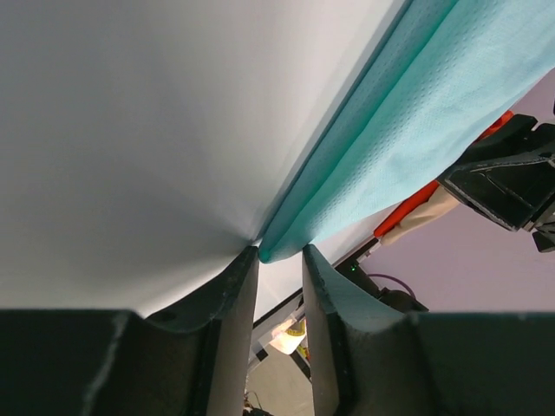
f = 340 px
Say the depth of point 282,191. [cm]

Around 13 cm.

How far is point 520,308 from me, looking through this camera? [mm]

The camera is 685 mm from point 520,308.

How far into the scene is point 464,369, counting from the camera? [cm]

About 3 cm.

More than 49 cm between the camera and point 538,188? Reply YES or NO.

NO

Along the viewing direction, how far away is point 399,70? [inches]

Maybe 4 in.

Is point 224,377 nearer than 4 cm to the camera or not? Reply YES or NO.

NO

